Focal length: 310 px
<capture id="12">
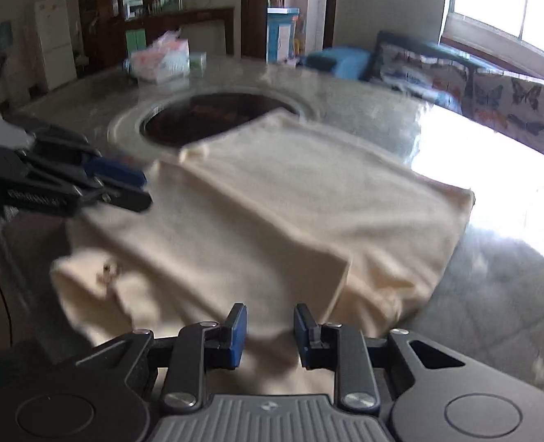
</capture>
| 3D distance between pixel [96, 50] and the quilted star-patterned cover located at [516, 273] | 4992 mm |
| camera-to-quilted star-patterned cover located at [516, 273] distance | 217 mm |
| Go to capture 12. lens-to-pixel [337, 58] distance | 1403 mm |
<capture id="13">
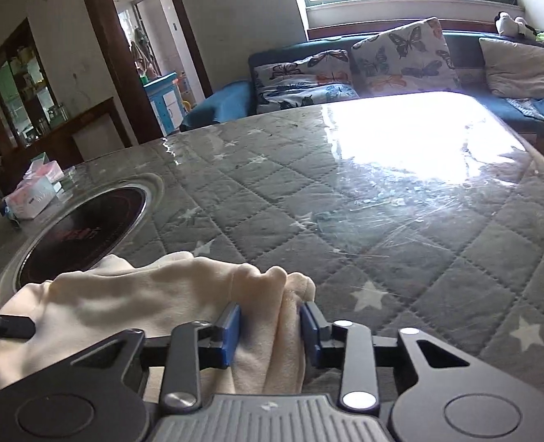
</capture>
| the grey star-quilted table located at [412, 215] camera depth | 223 mm |
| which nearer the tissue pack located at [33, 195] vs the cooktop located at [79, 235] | The cooktop |
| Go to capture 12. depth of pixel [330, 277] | 180 mm |
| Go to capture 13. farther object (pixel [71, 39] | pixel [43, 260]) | Pixel [71, 39] |
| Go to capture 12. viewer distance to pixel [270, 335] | 165 mm |
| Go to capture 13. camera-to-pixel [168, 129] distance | 3241 mm |
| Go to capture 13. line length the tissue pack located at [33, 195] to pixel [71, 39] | 2544 mm |
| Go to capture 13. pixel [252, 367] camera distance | 120 mm |
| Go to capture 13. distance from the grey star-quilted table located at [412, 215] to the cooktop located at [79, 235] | 410 mm |
